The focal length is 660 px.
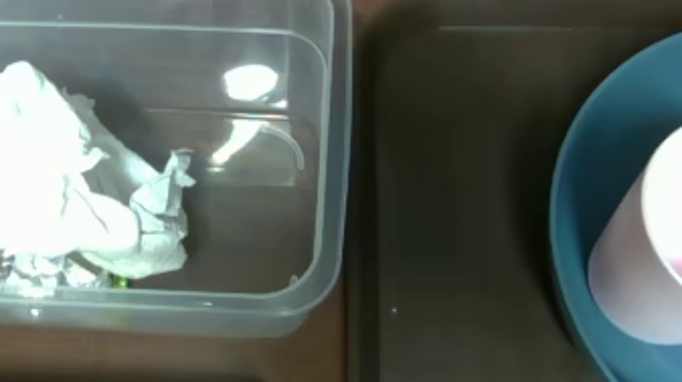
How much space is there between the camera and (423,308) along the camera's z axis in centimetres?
29.7

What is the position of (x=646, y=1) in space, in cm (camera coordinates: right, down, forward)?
(15.4, -9.6, 35.7)

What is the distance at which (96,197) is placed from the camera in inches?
9.76

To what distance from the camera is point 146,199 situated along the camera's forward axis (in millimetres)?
256

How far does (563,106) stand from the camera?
340 millimetres

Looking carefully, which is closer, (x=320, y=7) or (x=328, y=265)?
(x=328, y=265)

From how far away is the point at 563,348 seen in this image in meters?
0.291

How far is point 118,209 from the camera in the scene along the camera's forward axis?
251 millimetres

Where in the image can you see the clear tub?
[326, 144]

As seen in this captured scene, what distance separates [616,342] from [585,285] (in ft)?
0.088

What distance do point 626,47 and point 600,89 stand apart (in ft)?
0.276

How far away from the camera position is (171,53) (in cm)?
29.1

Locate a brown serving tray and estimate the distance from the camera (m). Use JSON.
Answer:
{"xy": [442, 285], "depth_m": 0.301}

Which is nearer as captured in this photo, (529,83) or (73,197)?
(73,197)

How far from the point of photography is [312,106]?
31.2 centimetres

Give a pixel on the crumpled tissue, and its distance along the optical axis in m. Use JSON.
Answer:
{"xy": [43, 164], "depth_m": 0.246}

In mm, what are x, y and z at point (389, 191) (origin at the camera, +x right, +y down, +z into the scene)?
(22, 1, 319)

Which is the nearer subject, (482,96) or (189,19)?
(189,19)

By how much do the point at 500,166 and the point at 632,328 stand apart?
0.093 meters

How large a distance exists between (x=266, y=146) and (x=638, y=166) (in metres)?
0.175
